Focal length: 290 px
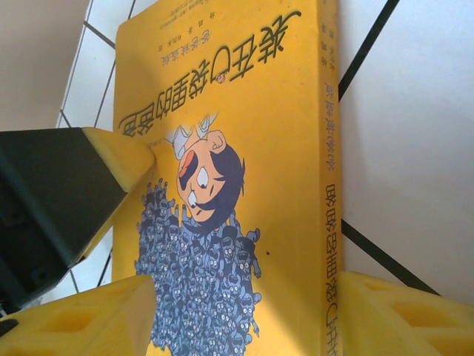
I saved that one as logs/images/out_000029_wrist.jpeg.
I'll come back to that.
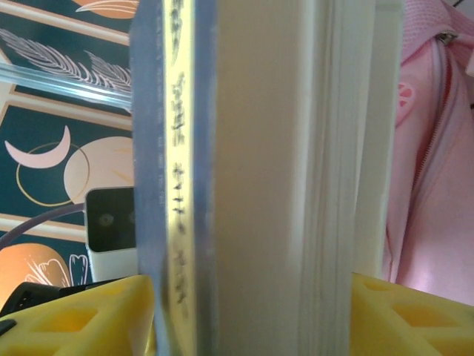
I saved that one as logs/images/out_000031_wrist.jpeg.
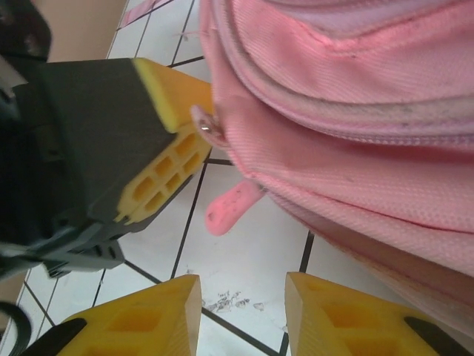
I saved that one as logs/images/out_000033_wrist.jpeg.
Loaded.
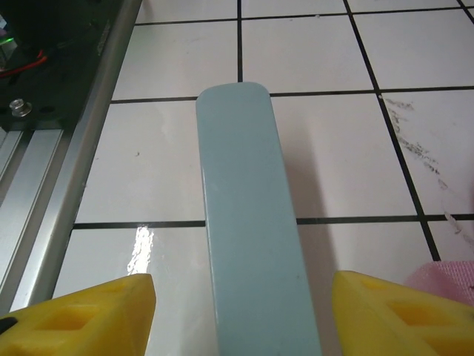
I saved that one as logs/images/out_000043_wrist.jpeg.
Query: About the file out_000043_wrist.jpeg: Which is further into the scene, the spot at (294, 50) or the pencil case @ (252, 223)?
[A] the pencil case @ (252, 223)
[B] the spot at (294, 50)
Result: B
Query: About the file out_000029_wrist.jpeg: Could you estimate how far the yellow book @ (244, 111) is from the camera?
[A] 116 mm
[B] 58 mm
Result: A
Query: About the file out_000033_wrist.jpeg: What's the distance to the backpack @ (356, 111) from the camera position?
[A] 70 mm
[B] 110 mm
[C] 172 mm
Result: A
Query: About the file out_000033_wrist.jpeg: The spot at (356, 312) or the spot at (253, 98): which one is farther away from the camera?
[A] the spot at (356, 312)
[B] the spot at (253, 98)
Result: B
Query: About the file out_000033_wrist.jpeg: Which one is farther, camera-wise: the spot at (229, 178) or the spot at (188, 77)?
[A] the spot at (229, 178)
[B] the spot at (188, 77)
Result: A
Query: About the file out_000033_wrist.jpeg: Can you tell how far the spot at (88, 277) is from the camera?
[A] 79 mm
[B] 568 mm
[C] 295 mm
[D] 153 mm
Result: C
